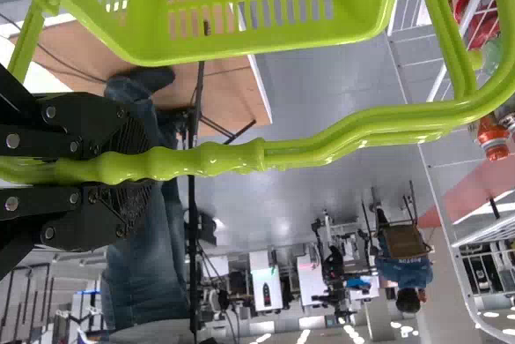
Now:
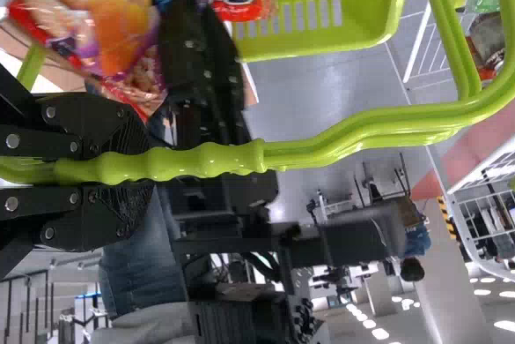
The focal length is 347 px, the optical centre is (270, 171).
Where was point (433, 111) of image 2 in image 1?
moved
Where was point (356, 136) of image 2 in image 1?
moved
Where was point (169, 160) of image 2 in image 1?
moved
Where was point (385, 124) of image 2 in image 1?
moved
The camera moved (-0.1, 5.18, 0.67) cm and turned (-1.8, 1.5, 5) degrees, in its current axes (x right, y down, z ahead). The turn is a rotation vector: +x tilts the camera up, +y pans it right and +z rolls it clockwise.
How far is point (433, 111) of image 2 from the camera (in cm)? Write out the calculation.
Same point in image 1: it moved, so can't triangulate
Depth by eye ~ 15.6 cm
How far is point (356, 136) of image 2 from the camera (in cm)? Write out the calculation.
Same point in image 1: it moved, so can't triangulate
Depth by eye ~ 15.9 cm
